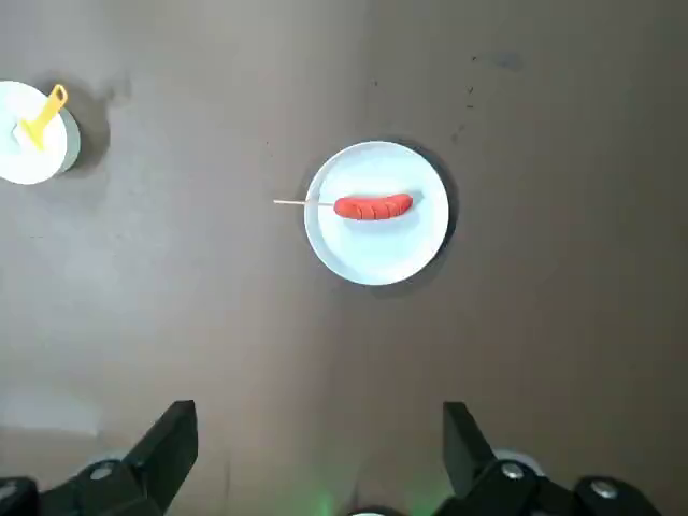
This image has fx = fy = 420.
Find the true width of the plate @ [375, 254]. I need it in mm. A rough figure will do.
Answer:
Probably around 186 millimetres.
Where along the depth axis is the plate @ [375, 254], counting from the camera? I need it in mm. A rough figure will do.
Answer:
Roughly 559 millimetres from the viewpoint.
